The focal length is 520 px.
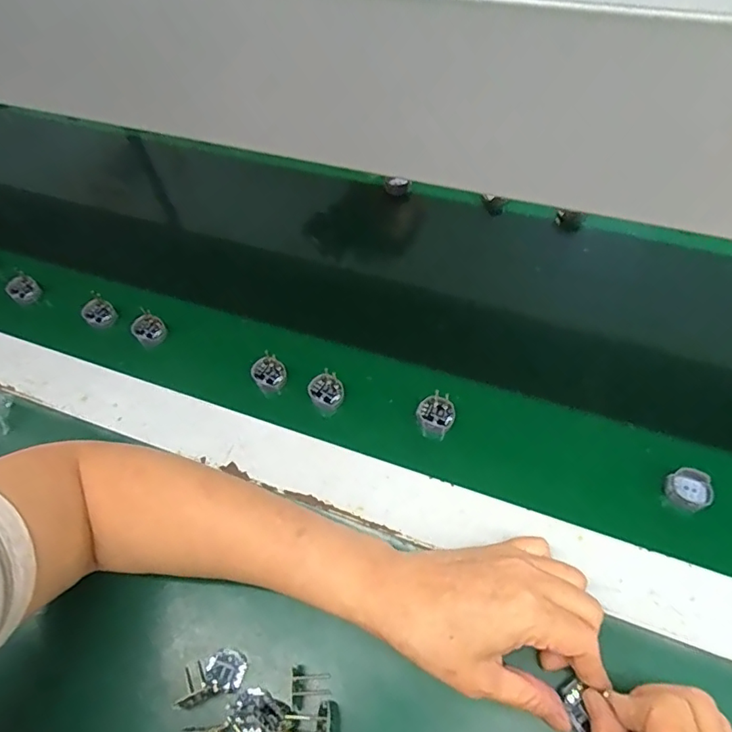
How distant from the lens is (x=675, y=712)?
0.801ft

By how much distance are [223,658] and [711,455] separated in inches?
14.40

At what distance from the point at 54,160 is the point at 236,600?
2.642 ft

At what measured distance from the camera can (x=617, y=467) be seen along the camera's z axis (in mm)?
389

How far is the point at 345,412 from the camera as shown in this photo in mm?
438

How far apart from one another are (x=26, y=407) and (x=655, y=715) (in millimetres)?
476

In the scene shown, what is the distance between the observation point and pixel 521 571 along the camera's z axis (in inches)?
11.41

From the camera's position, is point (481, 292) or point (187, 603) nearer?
point (187, 603)

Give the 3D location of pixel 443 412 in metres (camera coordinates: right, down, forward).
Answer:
(0.061, 0.037, 0.411)

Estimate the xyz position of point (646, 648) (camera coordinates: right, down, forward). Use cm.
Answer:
(16.5, 16.7, 30.6)

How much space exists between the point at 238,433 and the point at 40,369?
195 mm

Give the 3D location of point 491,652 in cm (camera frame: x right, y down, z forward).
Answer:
(6.6, 15.0, 27.2)

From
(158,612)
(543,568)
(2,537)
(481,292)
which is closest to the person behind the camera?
(2,537)

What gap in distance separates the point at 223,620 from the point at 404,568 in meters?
0.130

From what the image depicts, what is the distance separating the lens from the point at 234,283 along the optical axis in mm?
1033

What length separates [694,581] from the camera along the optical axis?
328 millimetres

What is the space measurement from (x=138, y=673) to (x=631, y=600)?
1.023 feet

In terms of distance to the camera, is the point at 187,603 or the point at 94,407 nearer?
the point at 187,603

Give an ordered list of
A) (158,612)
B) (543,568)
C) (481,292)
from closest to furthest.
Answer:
1. (543,568)
2. (158,612)
3. (481,292)

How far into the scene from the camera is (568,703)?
11.54 inches

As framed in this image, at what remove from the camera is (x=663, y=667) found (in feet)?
0.984

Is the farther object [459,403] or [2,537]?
[459,403]

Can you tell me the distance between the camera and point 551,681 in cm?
30.4
